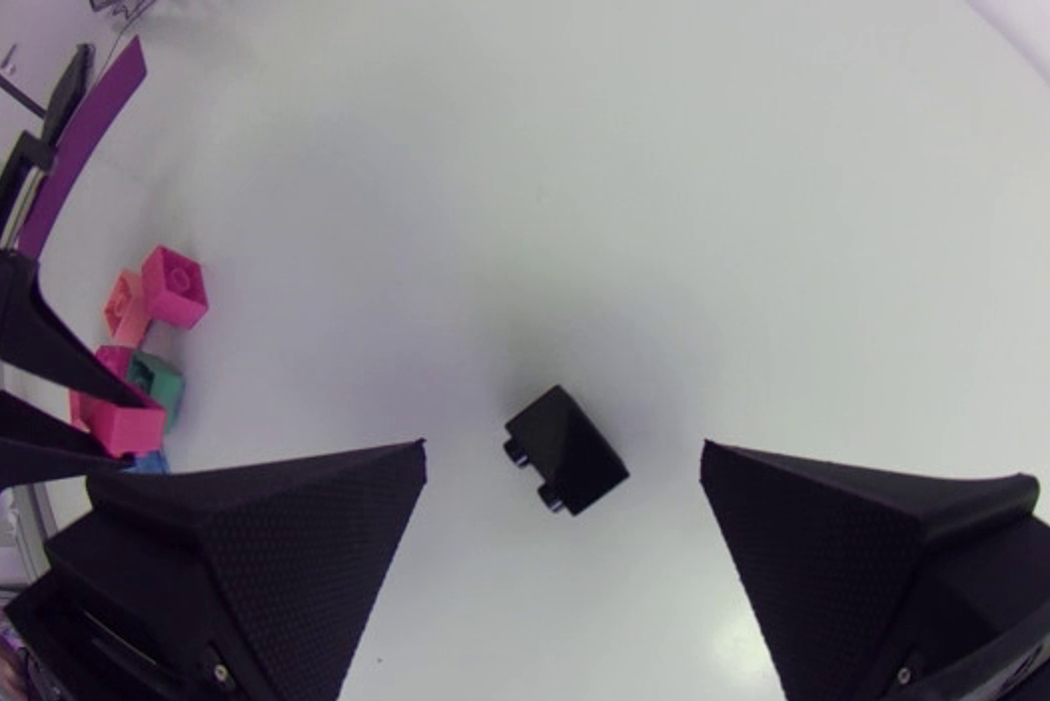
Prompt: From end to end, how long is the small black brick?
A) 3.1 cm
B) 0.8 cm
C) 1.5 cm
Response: A

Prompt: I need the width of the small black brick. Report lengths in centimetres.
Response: 2.0 cm

